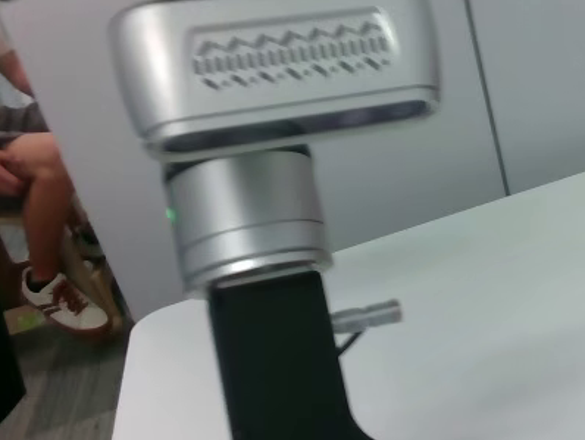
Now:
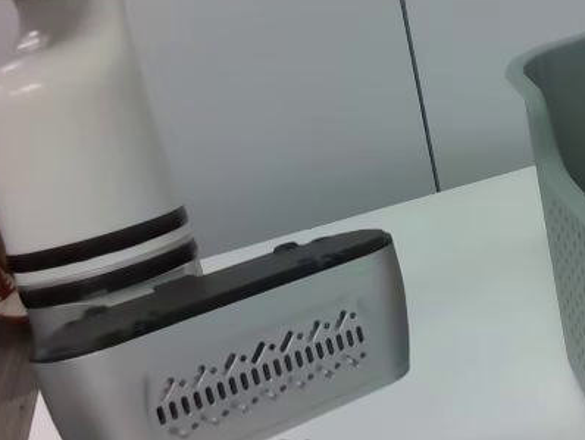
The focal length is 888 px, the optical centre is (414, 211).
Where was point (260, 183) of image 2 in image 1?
[328, 192]
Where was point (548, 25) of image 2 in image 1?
out of view
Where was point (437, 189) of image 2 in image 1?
[507, 192]
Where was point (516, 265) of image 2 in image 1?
out of view
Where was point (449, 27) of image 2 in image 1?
[514, 26]
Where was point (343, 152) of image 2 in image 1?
[410, 158]
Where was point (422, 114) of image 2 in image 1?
[489, 116]
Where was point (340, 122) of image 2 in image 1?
[406, 128]
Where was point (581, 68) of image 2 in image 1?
out of view
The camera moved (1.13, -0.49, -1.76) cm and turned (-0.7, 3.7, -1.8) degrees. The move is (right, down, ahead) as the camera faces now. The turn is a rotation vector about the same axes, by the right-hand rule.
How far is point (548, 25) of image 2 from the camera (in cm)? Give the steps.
Match in image 1: out of view, so can't triangulate
Depth ≈ 84.3 cm
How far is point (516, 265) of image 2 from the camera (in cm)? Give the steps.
Match in image 1: out of view, so can't triangulate
Depth ≈ 67.0 cm
